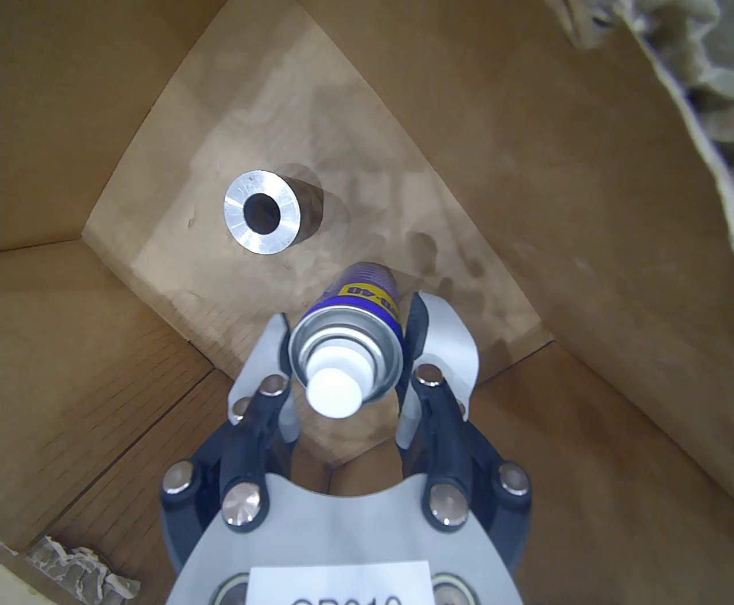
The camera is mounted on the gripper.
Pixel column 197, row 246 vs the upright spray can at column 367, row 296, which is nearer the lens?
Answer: upright spray can at column 367, row 296
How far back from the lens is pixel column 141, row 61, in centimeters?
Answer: 13.1
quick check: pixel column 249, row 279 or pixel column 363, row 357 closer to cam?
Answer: pixel column 363, row 357
